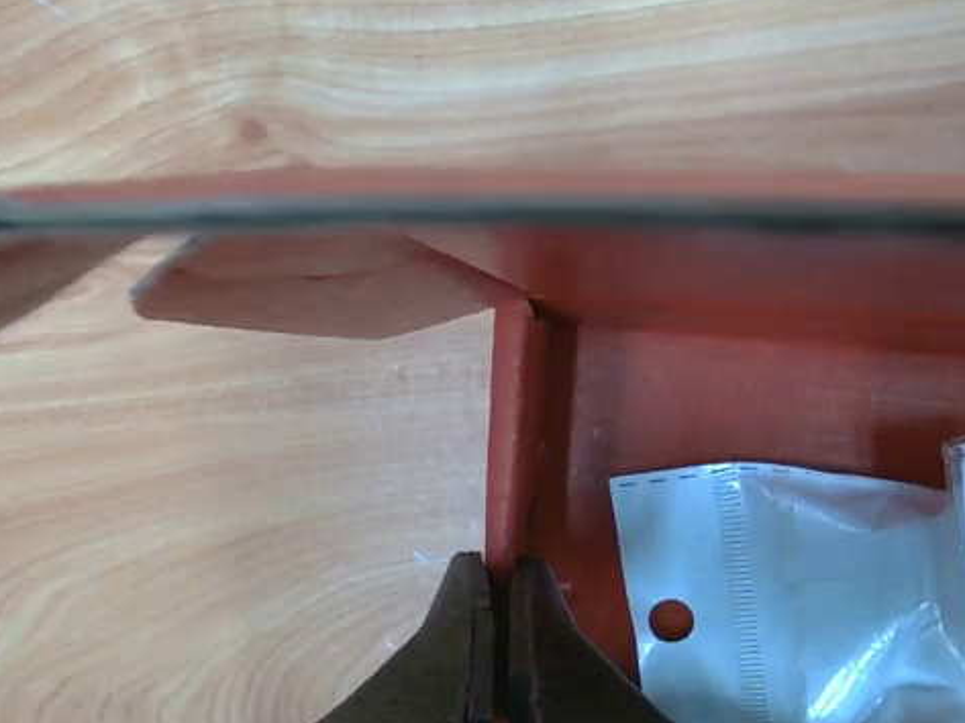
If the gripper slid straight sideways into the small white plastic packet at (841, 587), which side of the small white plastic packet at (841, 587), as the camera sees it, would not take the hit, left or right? right
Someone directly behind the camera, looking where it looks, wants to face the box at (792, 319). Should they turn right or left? right
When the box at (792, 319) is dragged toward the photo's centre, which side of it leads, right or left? left
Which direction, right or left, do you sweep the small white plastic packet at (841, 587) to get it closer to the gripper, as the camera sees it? left
